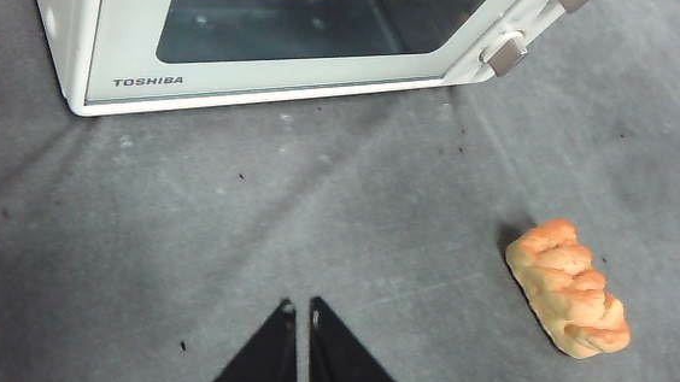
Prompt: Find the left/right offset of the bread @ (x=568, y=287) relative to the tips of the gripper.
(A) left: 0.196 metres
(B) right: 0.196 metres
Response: B

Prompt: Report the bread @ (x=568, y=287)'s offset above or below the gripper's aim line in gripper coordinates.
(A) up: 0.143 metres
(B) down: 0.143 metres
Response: B

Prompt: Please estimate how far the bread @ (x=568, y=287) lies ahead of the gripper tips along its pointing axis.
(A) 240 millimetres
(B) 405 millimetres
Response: A

